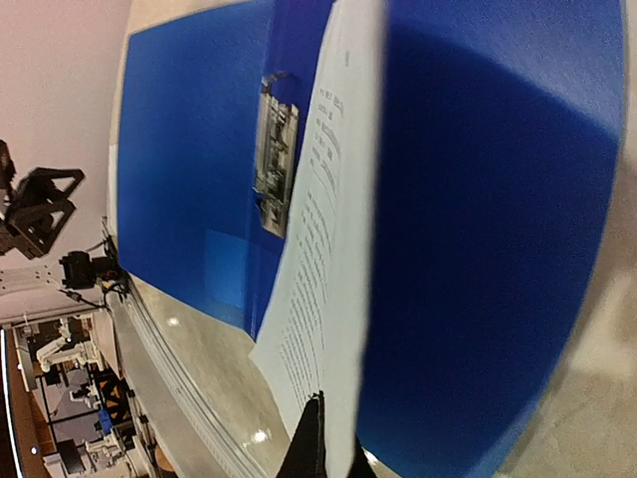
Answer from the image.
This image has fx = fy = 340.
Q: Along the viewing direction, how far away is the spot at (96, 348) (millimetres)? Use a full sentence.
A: Looking through the camera, the spot at (96, 348) is about 1353 millimetres away.
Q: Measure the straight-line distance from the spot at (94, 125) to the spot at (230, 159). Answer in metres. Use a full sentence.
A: The actual distance between the spot at (94, 125) and the spot at (230, 159) is close to 0.709 metres.
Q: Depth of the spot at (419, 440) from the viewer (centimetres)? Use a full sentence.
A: Relative to the camera, the spot at (419, 440) sits at a depth of 19.0 centimetres.
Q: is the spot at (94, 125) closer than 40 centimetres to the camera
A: No
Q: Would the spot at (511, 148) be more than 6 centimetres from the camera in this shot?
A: Yes
